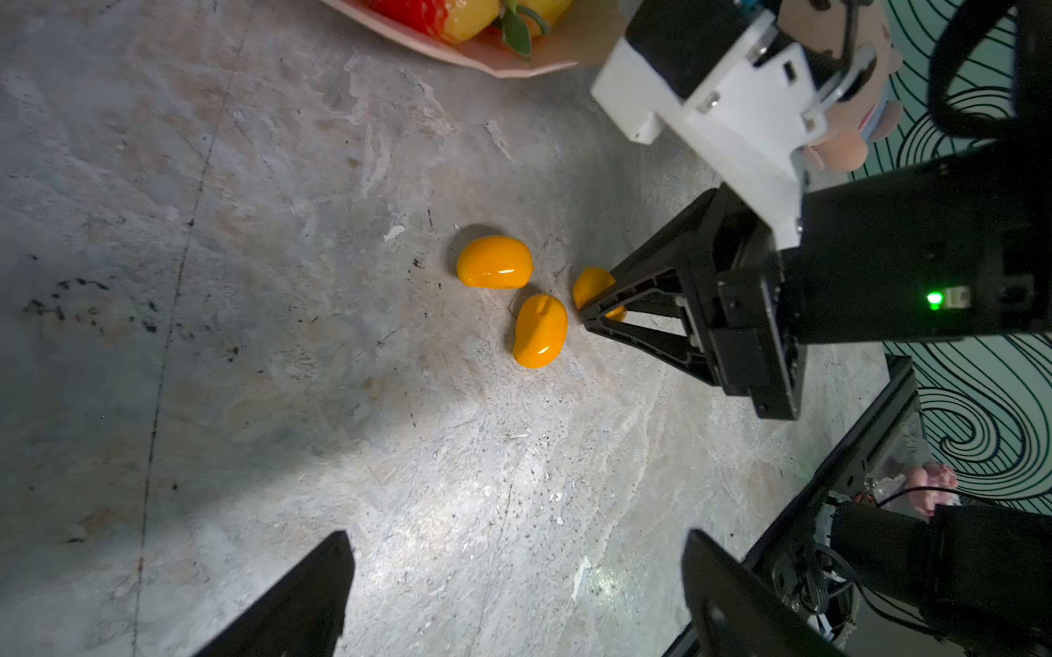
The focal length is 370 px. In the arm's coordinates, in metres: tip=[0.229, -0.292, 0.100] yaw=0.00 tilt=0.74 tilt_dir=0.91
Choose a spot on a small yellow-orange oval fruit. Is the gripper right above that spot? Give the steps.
Small yellow-orange oval fruit: at (495, 263)
Going straight down, the gripper lands at: (423, 467)
Error right in the image ≈ 0.026 m
Error up in the image ≈ 0.090 m
Image right, in the arm's axes = (cos(yaw), sin(yaw)) = (cos(0.00), sin(0.00)) = (1.000, 0.000)
Image up, in the arm's axes = (-sin(yaw), cos(yaw)) = (0.000, 1.000)
Move = error right × image right + error up × image up = 0.026 × (1.000, 0.000) + 0.090 × (0.000, 1.000) = (0.026, 0.090) m
New position = tip + move = (0.229, -0.292) + (0.026, 0.090) = (0.255, -0.202) m
Distance to move = √(0.026² + 0.090²) = 0.094 m
Lined up (within 0.02 m)? 0.094 ≥ 0.02, so no
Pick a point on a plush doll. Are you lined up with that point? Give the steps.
Plush doll: at (863, 119)
Going straight down, the gripper lands at: (423, 467)
Error right in the image ≈ 0.294 m
Error up in the image ≈ 0.213 m
Image right, in the arm's axes = (cos(yaw), sin(yaw)) = (cos(0.00), sin(0.00)) = (1.000, 0.000)
Image up, in the arm's axes = (-sin(yaw), cos(yaw)) = (0.000, 1.000)
Move = error right × image right + error up × image up = 0.294 × (1.000, 0.000) + 0.213 × (0.000, 1.000) = (0.294, 0.213) m
New position = tip + move = (0.229, -0.292) + (0.294, 0.213) = (0.523, -0.079) m
Distance to move = √(0.294² + 0.213²) = 0.363 m
Lined up (within 0.02 m)? 0.363 ≥ 0.02, so no
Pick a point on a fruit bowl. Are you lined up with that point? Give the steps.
Fruit bowl: at (582, 37)
Going straight down, the gripper lands at: (423, 467)
Error right in the image ≈ 0.047 m
Error up in the image ≈ 0.176 m
Image right, in the arm's axes = (cos(yaw), sin(yaw)) = (cos(0.00), sin(0.00)) = (1.000, 0.000)
Image up, in the arm's axes = (-sin(yaw), cos(yaw)) = (0.000, 1.000)
Move = error right × image right + error up × image up = 0.047 × (1.000, 0.000) + 0.176 × (0.000, 1.000) = (0.047, 0.176) m
New position = tip + move = (0.229, -0.292) + (0.047, 0.176) = (0.276, -0.116) m
Distance to move = √(0.047² + 0.176²) = 0.182 m
Lined up (within 0.02 m)? 0.182 ≥ 0.02, so no
